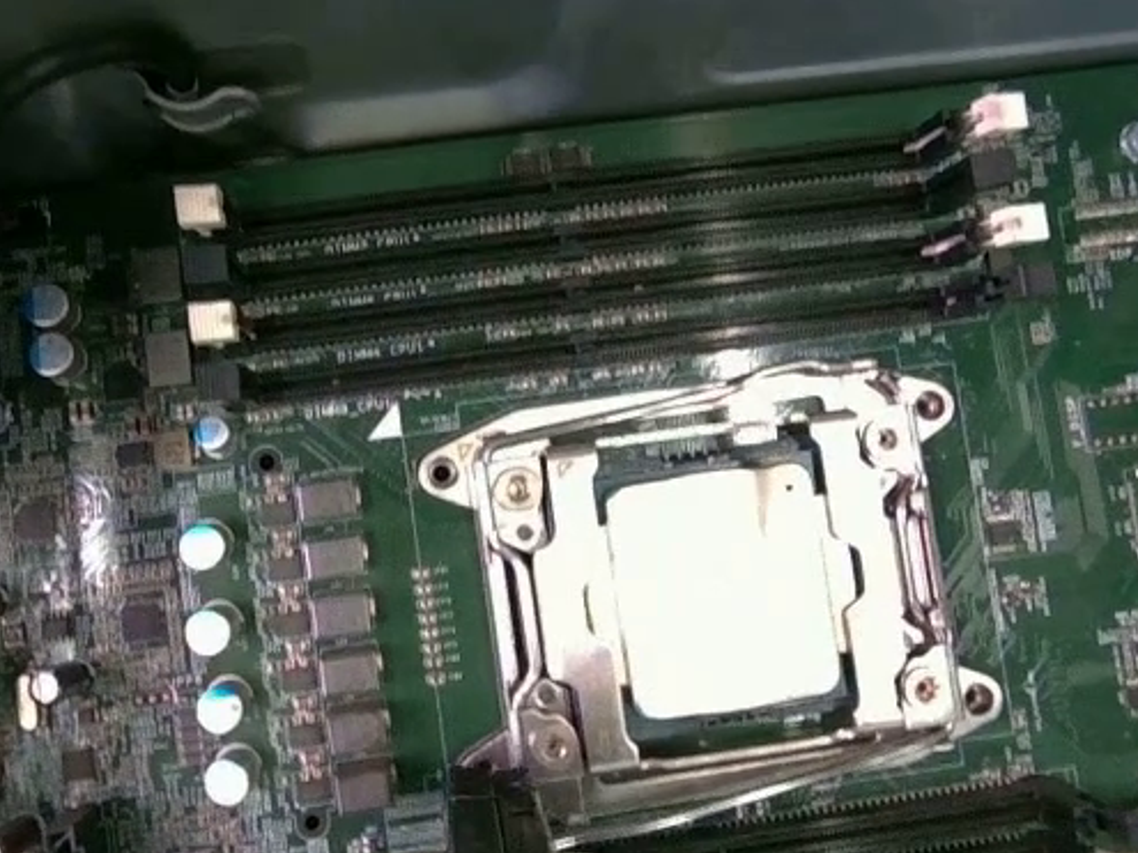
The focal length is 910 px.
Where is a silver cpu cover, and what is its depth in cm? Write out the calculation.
Location: (725, 628)
Endpoints: (496, 634), (936, 561)
Size in the image = sqrt((936 - 496)**2 + (634 - 561)**2) = 446 px
Real size ~ 8.2 cm
Depth = focal length * real size / size in the image = 910 * 8.2 / 446 = 16.7 cm
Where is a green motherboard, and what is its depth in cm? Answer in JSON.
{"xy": [127, 472], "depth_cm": 16.8}
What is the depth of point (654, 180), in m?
0.173
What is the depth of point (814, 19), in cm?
15.2
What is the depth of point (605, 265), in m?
0.172
